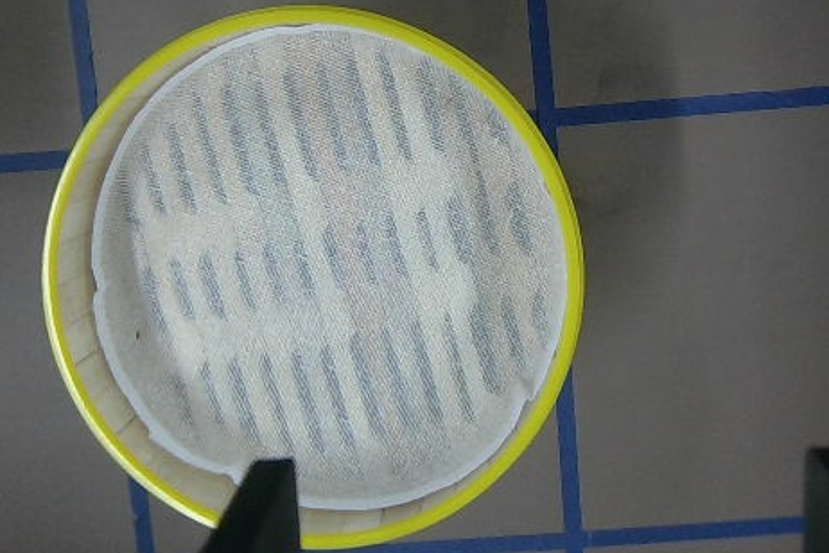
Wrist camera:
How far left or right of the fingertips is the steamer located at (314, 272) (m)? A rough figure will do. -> Something like 0.09 m to the left.
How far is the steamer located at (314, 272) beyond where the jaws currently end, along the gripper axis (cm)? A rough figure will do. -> Approx. 23 cm.
